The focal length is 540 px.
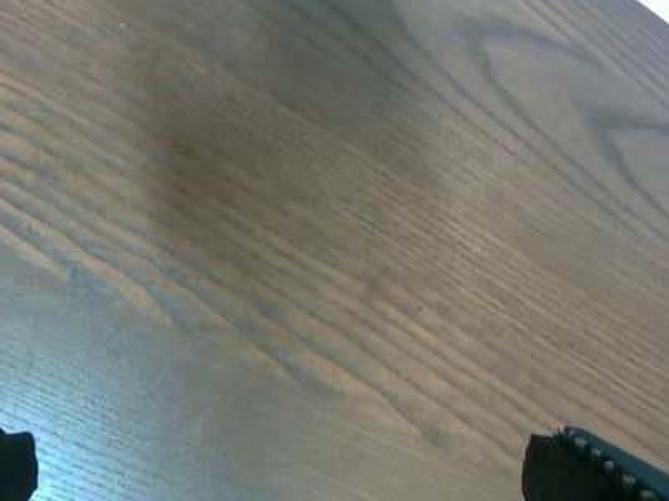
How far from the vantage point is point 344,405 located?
31.0 cm

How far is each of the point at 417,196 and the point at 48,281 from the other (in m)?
0.216

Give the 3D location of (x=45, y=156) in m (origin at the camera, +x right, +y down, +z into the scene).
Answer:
(-0.149, -0.049, 0.266)

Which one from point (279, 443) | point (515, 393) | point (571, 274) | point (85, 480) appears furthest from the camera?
point (571, 274)

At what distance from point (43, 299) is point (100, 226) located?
0.153ft

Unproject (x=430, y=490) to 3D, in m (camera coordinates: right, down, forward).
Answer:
(0.057, 0.144, 0.325)

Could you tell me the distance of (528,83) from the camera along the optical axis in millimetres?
379

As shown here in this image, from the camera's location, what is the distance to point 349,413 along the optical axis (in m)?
0.311

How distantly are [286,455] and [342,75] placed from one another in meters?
0.225

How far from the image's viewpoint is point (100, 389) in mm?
265

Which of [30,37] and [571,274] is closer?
[30,37]

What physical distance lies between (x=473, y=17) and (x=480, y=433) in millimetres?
268

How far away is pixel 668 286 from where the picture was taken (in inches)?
15.96

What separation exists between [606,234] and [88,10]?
35.7cm

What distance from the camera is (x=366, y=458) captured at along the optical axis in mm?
312

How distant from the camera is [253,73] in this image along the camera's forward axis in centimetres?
31.1

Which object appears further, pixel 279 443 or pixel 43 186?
pixel 279 443

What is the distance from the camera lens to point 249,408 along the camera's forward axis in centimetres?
29.1

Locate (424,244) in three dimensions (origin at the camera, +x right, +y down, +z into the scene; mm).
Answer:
(54, -3, 339)

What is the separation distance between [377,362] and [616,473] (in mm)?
243

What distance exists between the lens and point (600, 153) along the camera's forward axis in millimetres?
394

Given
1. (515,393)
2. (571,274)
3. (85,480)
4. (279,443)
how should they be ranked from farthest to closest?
1. (571,274)
2. (515,393)
3. (279,443)
4. (85,480)
